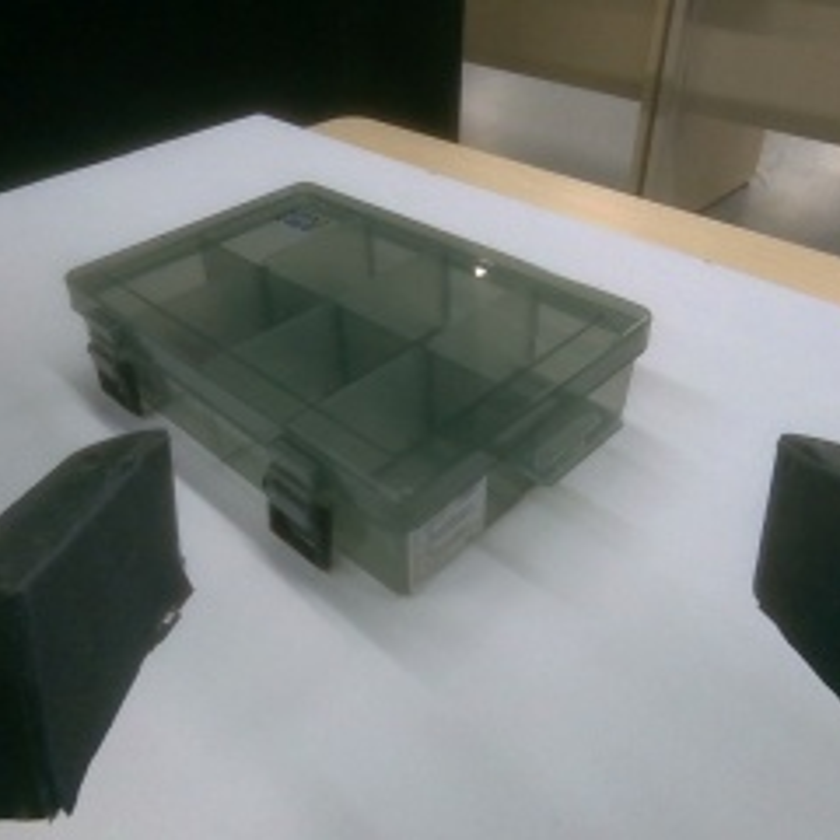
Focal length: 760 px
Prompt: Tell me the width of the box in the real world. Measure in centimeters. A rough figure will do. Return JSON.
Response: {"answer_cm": 21}

